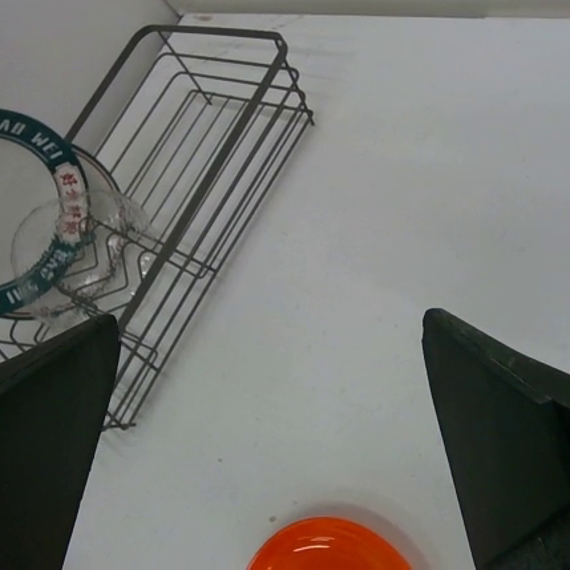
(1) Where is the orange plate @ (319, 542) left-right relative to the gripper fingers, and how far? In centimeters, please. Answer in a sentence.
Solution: The left-right offset of the orange plate @ (319, 542) with respect to the end effector is 2.7 cm right.
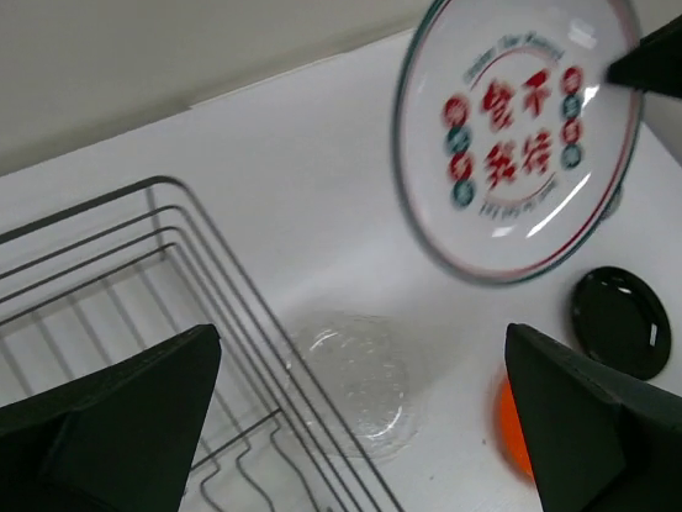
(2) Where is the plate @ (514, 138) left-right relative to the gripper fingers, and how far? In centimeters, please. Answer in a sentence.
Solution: The left-right offset of the plate @ (514, 138) with respect to the end effector is 9.2 cm right.
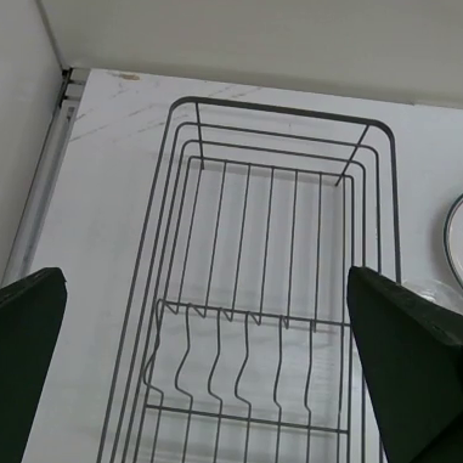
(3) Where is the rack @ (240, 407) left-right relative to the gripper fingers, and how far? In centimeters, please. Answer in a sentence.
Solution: The left-right offset of the rack @ (240, 407) with respect to the end effector is 2.6 cm right.
